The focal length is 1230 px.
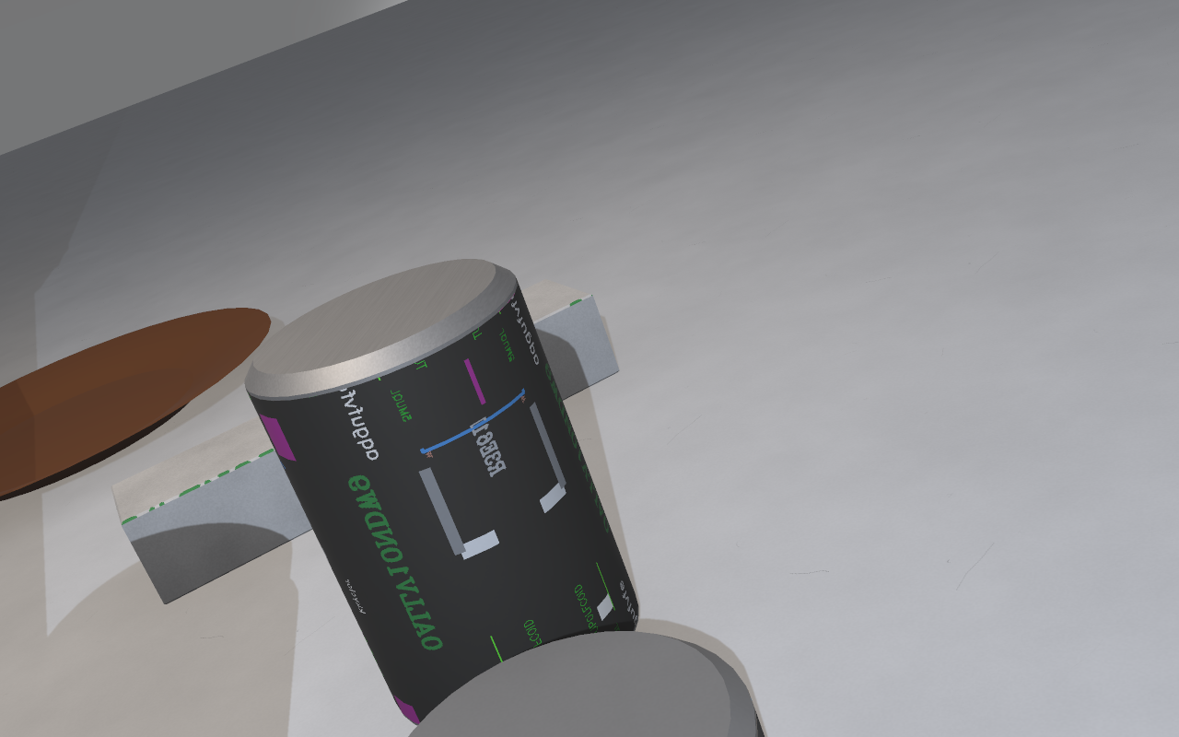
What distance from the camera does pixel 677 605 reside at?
35.0 centimetres

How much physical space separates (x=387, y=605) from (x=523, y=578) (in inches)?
1.39

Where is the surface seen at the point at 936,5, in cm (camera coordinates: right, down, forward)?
(29.7, -31.2, 105.4)

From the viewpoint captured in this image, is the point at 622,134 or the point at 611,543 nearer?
the point at 611,543

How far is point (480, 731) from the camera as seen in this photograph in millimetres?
267

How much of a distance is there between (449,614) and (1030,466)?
0.173 meters

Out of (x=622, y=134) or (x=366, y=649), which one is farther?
(x=622, y=134)

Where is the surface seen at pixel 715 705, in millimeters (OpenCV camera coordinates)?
(25, 68, 249)

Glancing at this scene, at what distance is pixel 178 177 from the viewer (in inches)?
70.58

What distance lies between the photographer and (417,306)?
0.307 meters

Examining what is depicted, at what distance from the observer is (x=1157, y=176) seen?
0.527 meters

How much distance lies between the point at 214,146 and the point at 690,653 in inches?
75.74

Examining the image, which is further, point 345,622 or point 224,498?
point 224,498

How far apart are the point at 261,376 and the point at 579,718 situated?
113 mm

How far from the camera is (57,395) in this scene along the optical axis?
0.793 meters

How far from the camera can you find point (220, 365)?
71.2 cm

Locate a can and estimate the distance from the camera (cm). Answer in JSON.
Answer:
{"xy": [441, 475], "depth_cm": 29.3}

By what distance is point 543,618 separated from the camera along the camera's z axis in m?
0.311
